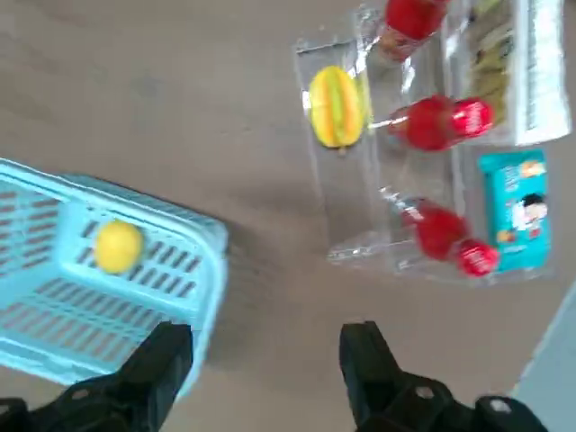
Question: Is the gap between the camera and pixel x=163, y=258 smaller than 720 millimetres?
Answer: yep

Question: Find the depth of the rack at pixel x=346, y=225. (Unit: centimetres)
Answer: about 53.1 centimetres

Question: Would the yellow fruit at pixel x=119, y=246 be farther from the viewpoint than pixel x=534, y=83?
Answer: yep

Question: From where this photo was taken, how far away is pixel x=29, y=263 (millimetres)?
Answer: about 506 millimetres

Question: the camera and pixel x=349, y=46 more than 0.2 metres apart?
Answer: yep

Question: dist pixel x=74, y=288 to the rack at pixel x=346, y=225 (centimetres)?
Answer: about 43.5 centimetres

